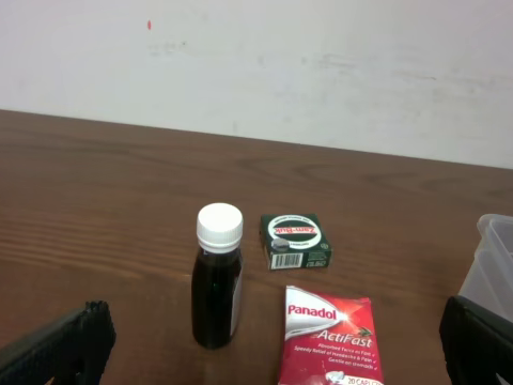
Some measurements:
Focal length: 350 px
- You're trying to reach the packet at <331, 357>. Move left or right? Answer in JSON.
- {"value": "right"}
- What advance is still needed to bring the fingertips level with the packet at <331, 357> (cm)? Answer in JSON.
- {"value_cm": 9.0}
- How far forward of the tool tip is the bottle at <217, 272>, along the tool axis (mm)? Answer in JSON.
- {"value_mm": 112}
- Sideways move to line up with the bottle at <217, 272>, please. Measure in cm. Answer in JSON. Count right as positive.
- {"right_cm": -3.3}
